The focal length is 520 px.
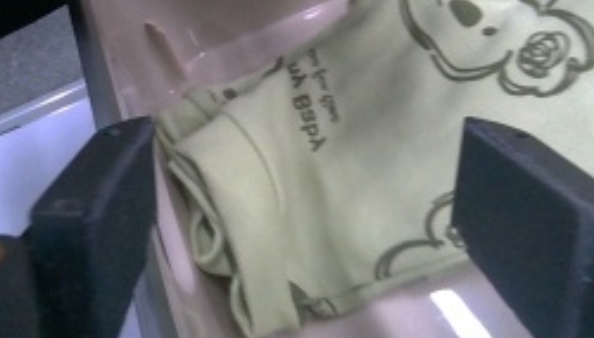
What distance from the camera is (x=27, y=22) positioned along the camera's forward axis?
101.0 centimetres

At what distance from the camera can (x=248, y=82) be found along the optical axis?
202 mm

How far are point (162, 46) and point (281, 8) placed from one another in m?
0.061

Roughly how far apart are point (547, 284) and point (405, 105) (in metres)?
0.113

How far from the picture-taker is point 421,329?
0.180 m

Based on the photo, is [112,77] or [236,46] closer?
[112,77]

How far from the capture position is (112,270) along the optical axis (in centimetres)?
7.4

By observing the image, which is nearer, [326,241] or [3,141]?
[326,241]

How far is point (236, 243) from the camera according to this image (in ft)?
0.504

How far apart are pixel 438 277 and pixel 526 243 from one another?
0.340 ft

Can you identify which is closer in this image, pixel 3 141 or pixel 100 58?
pixel 100 58

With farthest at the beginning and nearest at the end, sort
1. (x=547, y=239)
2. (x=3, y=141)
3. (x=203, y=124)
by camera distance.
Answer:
1. (x=3, y=141)
2. (x=203, y=124)
3. (x=547, y=239)

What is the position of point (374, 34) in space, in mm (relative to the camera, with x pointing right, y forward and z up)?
(29, 195, 51)

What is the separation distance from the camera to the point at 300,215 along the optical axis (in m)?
0.178

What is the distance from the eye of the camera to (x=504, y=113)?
0.182 m

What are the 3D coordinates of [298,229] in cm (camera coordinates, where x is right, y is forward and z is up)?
(0.0, 17.5, -2.0)

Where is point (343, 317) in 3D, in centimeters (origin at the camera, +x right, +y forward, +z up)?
(1.5, 18.4, -5.1)

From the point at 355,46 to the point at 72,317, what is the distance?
152mm

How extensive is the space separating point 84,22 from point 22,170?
108 mm

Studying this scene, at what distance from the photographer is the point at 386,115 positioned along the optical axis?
0.187 m

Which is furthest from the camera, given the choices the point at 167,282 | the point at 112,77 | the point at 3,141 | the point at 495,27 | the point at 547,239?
the point at 3,141

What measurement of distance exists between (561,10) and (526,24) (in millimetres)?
13

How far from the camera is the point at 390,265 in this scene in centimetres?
16.9
